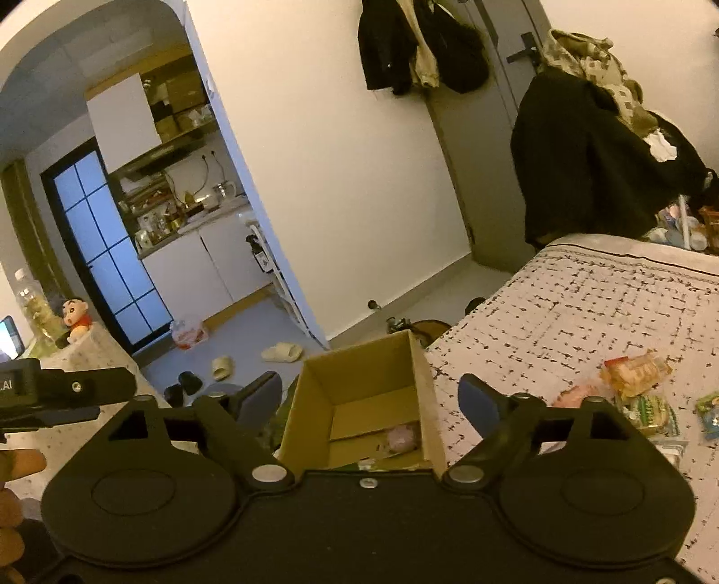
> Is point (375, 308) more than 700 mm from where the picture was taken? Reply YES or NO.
YES
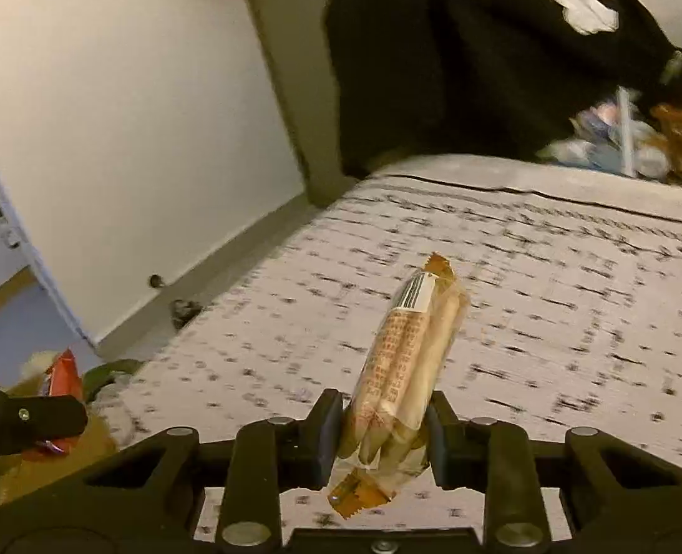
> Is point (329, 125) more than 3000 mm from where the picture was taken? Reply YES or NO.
NO
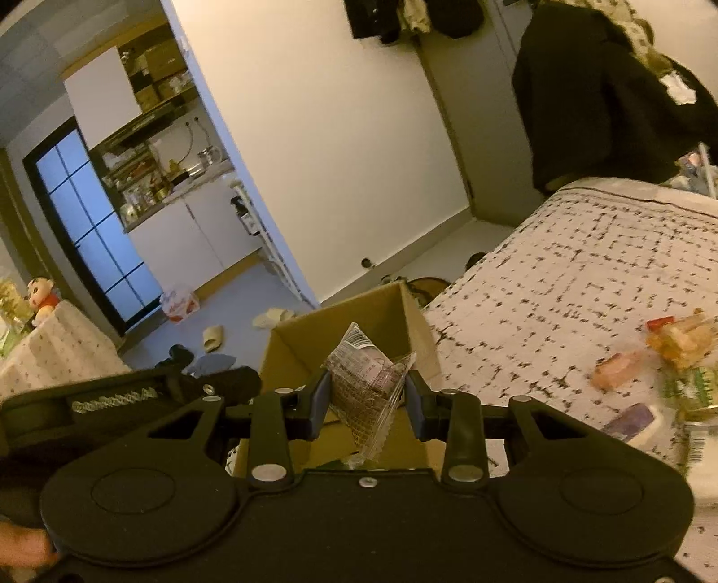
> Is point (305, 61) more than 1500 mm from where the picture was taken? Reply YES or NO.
NO
